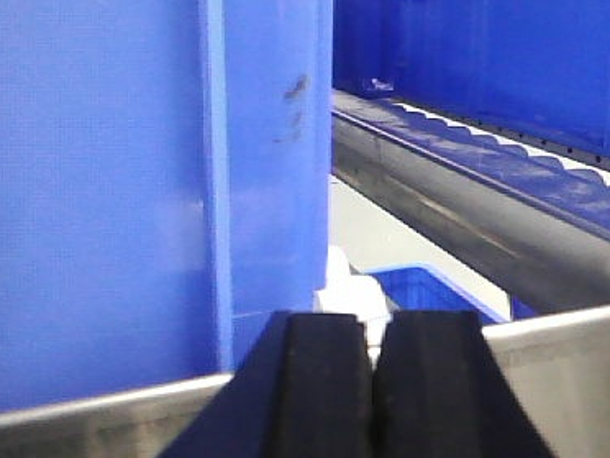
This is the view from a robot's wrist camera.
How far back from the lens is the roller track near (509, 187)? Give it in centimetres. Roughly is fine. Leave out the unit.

38

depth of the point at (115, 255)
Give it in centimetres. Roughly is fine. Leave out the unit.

20

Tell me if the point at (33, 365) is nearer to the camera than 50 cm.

Yes

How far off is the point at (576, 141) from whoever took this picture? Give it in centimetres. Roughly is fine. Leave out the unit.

45

